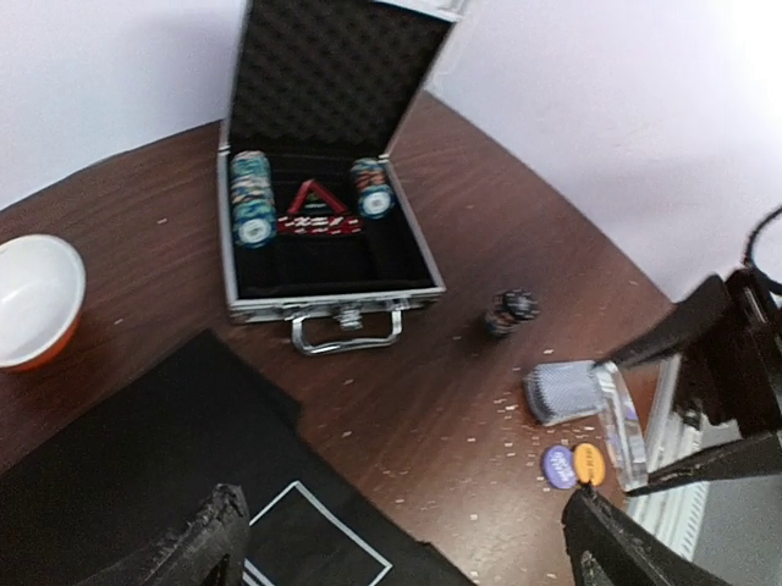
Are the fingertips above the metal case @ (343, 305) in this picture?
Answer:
no
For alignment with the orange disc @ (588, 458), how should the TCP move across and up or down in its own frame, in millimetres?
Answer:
195mm right / 228mm down
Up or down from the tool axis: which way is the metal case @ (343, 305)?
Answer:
down
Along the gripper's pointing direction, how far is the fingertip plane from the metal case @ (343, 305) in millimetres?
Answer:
262mm
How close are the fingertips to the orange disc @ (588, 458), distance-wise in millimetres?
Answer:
376mm
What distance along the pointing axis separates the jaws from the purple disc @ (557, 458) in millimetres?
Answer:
219mm
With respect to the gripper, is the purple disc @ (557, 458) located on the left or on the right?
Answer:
right
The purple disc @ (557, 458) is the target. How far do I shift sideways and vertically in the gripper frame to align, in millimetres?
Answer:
153mm right / 215mm down
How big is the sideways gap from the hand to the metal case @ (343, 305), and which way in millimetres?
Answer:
57mm left
